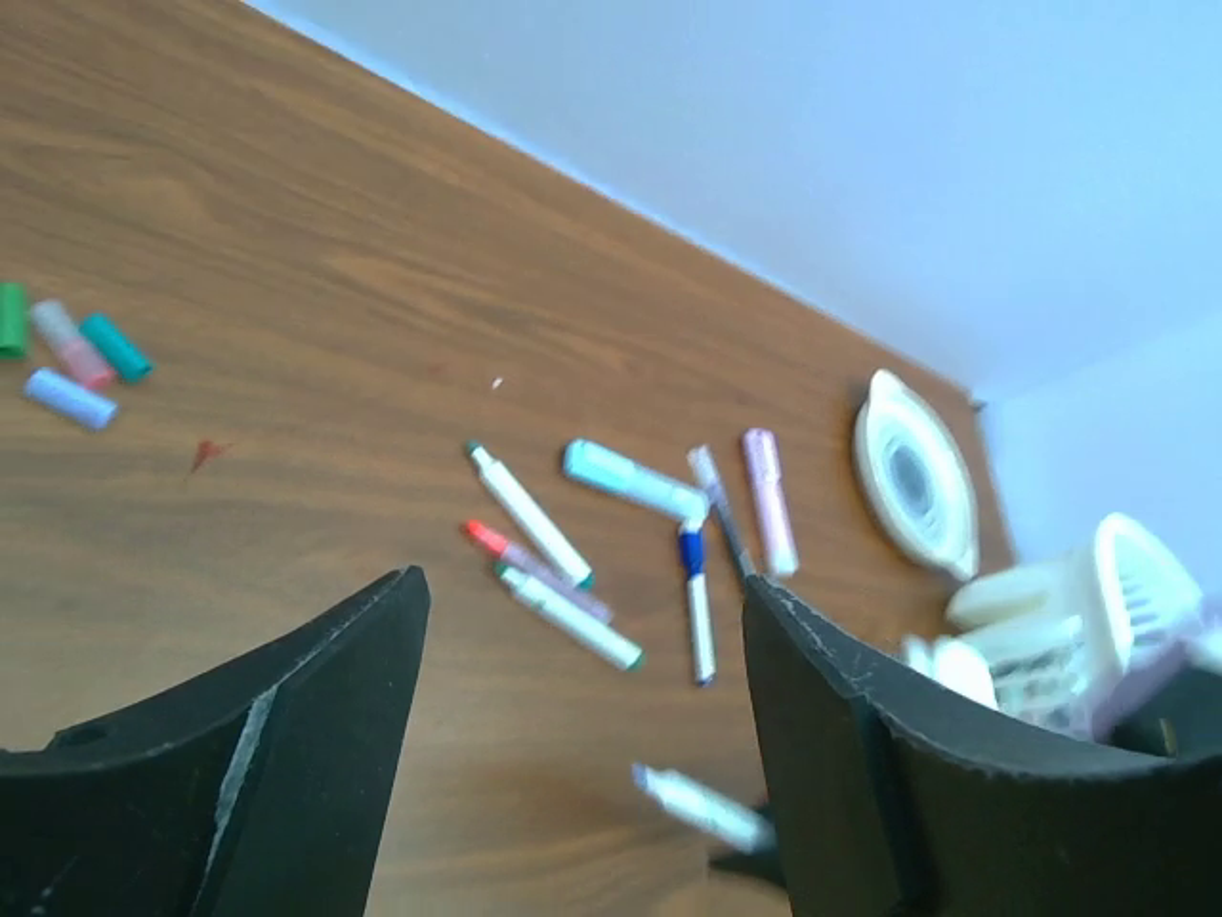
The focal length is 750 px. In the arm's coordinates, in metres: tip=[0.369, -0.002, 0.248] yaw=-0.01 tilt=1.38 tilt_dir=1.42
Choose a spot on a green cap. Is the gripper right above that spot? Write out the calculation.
Green cap: at (10, 291)
Spot straight below the gripper: (260, 731)
Offset right in the picture ≈ -0.137 m
Offset up in the picture ≈ 0.158 m
Picture right, in the arm's axes = (cos(yaw), sin(yaw)) = (cos(-0.01), sin(-0.01)) = (1.000, -0.010)
Picture up, in the arm's axes = (-sin(yaw), cos(yaw)) = (0.010, 1.000)
Move = offset right × picture right + offset up × picture up = -0.137 × (1.000, -0.010) + 0.158 × (0.010, 1.000) = (-0.135, 0.159) m
Target = tip + move = (0.369, -0.002) + (-0.135, 0.159) = (0.234, 0.157) m
Length of the move = √((-0.135)² + 0.159²) = 0.209 m
Lined up (within 0.02 m)? 0.209 ≥ 0.02, so no
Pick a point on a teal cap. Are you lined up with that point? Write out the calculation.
Teal cap: at (100, 329)
Spot straight below the gripper: (260, 731)
Offset right in the picture ≈ -0.104 m
Offset up in the picture ≈ 0.154 m
Picture right, in the arm's axes = (cos(yaw), sin(yaw)) = (cos(-0.01), sin(-0.01)) = (1.000, -0.010)
Picture up, in the arm's axes = (-sin(yaw), cos(yaw)) = (0.010, 1.000)
Move = offset right × picture right + offset up × picture up = -0.104 × (1.000, -0.010) + 0.154 × (0.010, 1.000) = (-0.102, 0.155) m
Target = tip + move = (0.369, -0.002) + (-0.102, 0.155) = (0.267, 0.153) m
Length of the move = √((-0.102)² + 0.155²) = 0.186 m
Lined up (within 0.02 m)? 0.186 ≥ 0.02, so no
